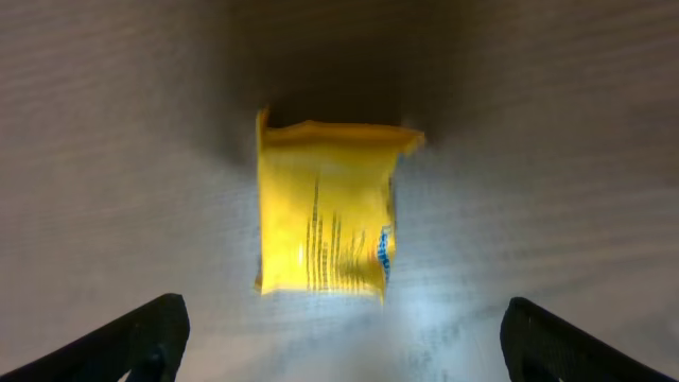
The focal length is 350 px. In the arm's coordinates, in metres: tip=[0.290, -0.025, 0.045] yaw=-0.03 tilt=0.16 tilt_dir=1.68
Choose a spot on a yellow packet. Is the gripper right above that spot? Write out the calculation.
Yellow packet: at (326, 162)
Going straight down, the gripper lands at: (341, 263)
Error right in the picture ≈ -0.006 m
Error up in the picture ≈ 0.036 m
Picture right, in the arm's axes = (cos(yaw), sin(yaw)) = (cos(-0.03), sin(-0.03)) = (1.000, -0.030)
Picture up, in the arm's axes = (-sin(yaw), cos(yaw)) = (0.030, 1.000)
Move = error right × picture right + error up × picture up = -0.006 × (1.000, -0.030) + 0.036 × (0.030, 1.000) = (-0.005, 0.036) m
Goal = tip + move = (0.290, -0.025) + (-0.005, 0.036) = (0.285, 0.011) m
Length of the move = √((-0.005)² + 0.036²) = 0.036 m
Lined up (within 0.02 m)? 0.036 ≥ 0.02, so no
